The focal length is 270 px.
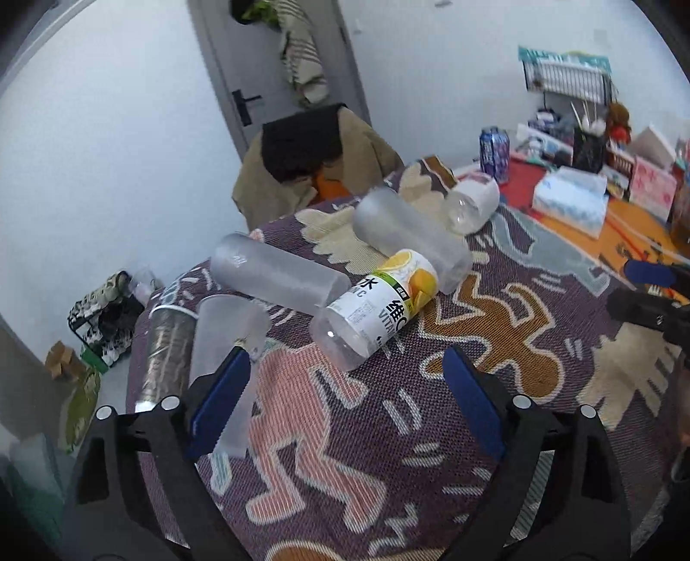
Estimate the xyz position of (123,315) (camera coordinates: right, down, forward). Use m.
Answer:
(-1.458, 0.254, 1.275)

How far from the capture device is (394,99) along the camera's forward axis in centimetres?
126.0

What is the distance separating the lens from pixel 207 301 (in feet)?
0.825

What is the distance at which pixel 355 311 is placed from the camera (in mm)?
225

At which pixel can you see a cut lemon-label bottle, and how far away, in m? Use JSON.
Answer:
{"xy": [379, 306], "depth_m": 0.229}

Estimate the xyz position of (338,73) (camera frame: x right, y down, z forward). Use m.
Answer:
(-0.040, -1.279, 1.311)

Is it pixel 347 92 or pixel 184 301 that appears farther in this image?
pixel 347 92

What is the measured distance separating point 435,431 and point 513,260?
0.239 m

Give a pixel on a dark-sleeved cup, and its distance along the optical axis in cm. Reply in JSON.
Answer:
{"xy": [166, 354], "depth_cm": 22.9}

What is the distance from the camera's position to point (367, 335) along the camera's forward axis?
22.1 centimetres

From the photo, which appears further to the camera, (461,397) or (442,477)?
(442,477)

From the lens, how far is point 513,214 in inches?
14.30

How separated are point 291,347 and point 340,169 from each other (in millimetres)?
696

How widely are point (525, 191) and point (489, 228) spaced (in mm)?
181

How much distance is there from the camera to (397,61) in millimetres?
1033

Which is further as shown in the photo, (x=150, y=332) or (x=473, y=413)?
(x=150, y=332)

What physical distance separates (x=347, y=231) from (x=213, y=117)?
4.375 ft

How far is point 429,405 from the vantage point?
0.203 meters

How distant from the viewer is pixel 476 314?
0.257 meters
